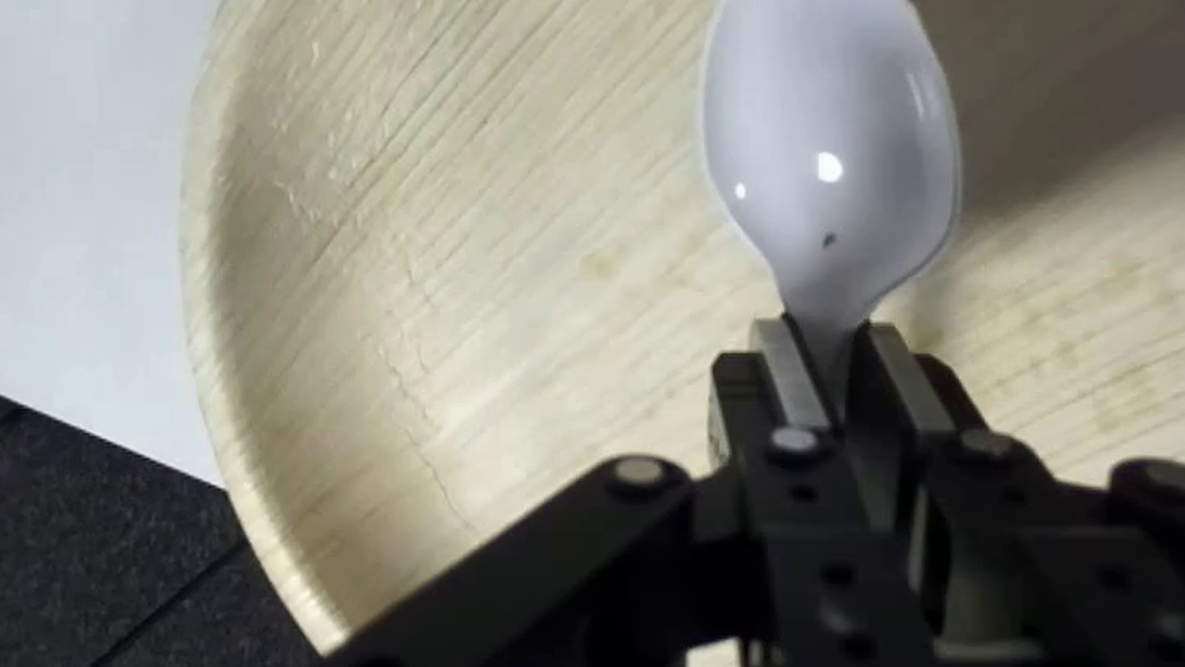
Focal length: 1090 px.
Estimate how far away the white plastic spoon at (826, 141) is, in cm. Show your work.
True size: about 3.8 cm
Edges: (724, 203), (942, 72)
Apparent size = sqrt((942 - 724)^2 + (203 - 72)^2) = 254 px
Depth = focal length * true size / apparent size = 1090 * 3.8 / 254 = 16.3 cm
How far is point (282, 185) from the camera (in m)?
0.23
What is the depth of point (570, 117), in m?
0.21
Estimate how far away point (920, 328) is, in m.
0.21
